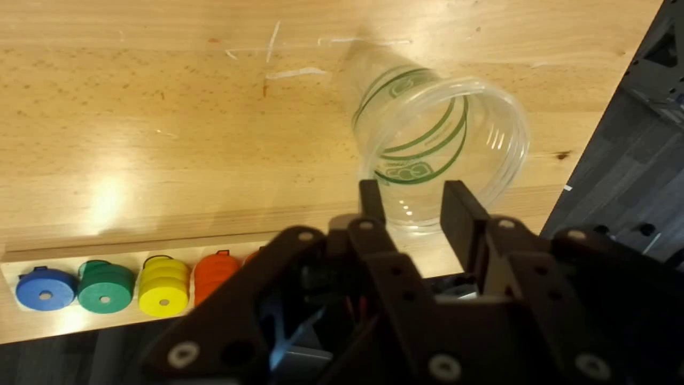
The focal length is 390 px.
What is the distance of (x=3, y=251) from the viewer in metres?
0.288

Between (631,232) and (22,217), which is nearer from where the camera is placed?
(22,217)

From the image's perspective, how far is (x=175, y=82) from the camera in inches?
10.10

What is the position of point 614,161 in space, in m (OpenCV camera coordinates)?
(1.193, -0.144, 1.731)

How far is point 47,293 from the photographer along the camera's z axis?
0.961 feet

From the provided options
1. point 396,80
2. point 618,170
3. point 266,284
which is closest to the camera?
point 266,284

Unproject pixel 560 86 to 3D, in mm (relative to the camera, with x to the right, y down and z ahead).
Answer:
(197, -98, 357)

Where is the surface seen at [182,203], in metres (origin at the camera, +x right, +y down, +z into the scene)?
(-0.128, 0.008, 0.310)

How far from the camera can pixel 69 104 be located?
246 millimetres

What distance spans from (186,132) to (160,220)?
80 mm

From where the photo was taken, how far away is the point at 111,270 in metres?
0.303

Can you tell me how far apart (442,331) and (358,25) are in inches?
9.56

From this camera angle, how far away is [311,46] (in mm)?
270

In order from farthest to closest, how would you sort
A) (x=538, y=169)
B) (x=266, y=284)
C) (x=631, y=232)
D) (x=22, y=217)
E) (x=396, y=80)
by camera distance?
(x=631, y=232), (x=538, y=169), (x=22, y=217), (x=396, y=80), (x=266, y=284)

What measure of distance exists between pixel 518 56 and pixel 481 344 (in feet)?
1.004

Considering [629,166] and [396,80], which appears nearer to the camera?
[396,80]

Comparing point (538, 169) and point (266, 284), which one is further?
point (538, 169)

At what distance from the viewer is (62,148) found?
25.9 centimetres

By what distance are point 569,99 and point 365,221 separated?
331 millimetres

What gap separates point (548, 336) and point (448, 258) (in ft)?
1.272

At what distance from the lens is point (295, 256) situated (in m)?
0.108

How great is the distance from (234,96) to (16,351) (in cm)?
157.2

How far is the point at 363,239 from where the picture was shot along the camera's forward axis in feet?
0.384
